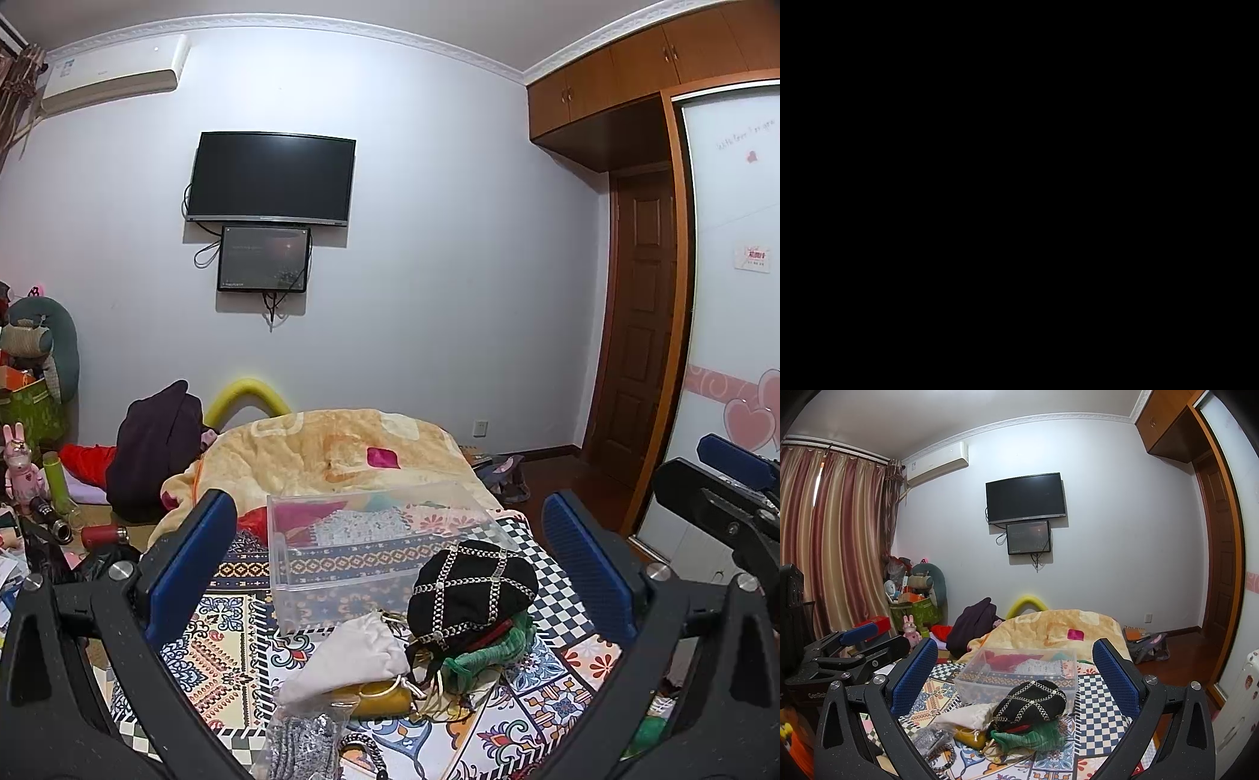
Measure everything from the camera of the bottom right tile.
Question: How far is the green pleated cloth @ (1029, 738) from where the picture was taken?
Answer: It's 21 cm away.

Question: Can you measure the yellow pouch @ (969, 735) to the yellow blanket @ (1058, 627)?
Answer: Somewhere around 76 cm.

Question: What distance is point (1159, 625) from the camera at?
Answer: About 153 cm.

